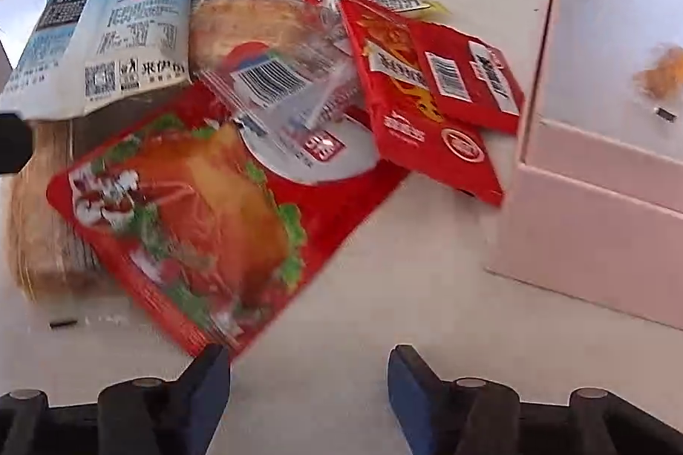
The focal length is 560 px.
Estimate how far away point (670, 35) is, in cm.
25.4
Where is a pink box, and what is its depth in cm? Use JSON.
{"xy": [615, 214], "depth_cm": 14.1}
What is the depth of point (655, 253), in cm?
14.3
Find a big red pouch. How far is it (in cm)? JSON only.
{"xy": [214, 240], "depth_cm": 18.0}
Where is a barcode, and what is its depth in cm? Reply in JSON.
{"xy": [445, 70], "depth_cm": 24.1}
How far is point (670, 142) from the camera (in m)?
0.218
